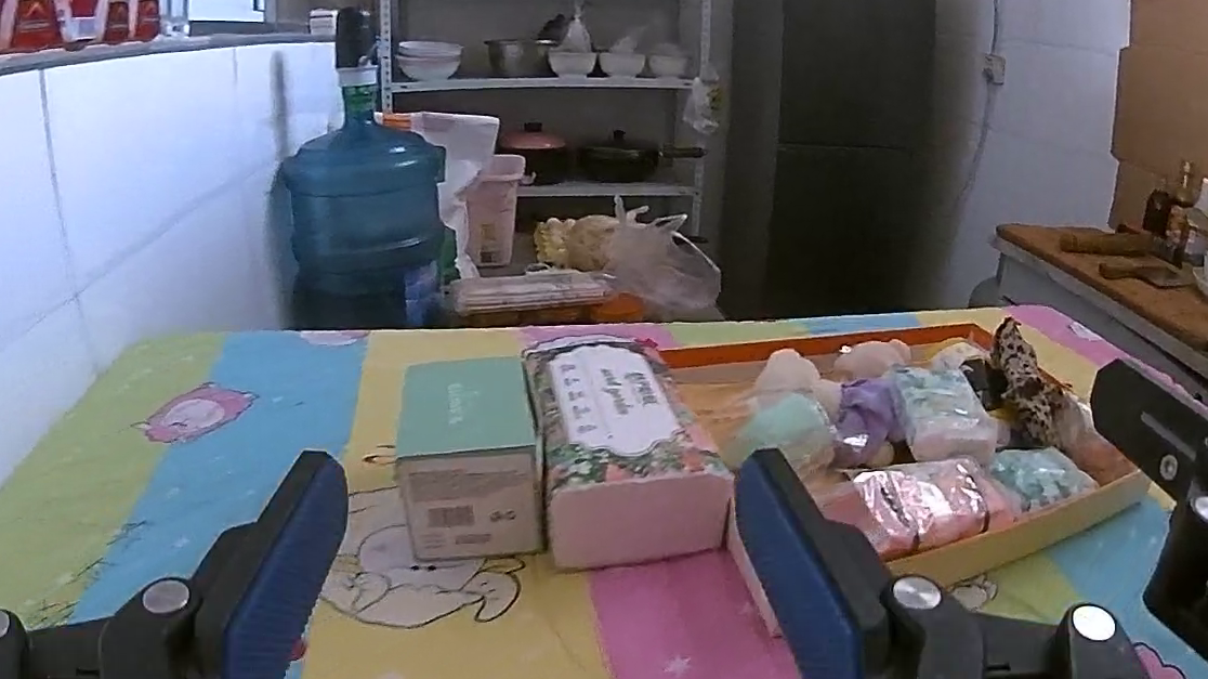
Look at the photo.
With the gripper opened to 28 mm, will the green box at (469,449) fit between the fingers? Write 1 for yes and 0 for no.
0
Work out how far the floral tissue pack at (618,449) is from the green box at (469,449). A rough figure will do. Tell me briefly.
Around 68 mm.
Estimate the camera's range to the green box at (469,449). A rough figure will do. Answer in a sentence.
That's 285 mm.
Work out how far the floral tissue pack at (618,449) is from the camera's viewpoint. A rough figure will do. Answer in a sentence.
The camera is 297 mm from the floral tissue pack at (618,449).
